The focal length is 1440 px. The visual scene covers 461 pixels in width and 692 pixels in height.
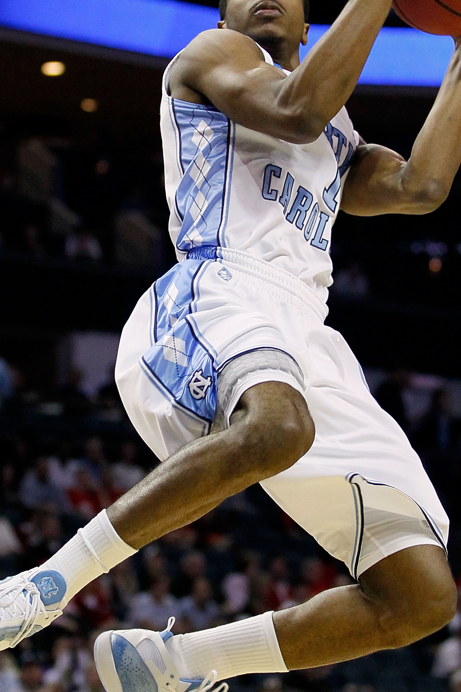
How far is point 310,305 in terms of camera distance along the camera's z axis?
421cm

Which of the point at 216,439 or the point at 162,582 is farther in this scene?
the point at 162,582

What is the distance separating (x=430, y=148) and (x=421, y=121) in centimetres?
1849

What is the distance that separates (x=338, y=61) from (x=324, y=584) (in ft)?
34.4

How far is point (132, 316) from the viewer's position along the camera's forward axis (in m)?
4.32

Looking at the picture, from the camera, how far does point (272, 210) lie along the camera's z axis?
13.8ft

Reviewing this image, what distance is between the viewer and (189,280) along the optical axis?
13.5 ft

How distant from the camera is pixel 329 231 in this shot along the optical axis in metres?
4.40

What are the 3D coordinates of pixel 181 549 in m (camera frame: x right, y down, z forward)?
(-0.48, 1.98, 13.99)

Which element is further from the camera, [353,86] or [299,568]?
[299,568]

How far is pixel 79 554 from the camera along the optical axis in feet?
12.7

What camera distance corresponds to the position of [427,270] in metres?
22.9

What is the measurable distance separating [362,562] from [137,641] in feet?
2.27

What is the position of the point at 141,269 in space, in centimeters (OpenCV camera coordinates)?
(-120, -104, 1947)

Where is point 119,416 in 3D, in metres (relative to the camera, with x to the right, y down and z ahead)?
(-1.31, 0.83, 16.94)

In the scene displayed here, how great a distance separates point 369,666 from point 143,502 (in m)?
9.83

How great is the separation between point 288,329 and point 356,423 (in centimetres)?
34

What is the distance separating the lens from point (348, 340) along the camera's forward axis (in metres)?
21.5

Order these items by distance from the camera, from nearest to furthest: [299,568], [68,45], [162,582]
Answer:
[162,582], [299,568], [68,45]

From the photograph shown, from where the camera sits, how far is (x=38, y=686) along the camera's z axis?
10008 millimetres

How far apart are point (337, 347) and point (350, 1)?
3.26 feet

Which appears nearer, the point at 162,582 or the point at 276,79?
the point at 276,79

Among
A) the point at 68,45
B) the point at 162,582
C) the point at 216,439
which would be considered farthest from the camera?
the point at 68,45
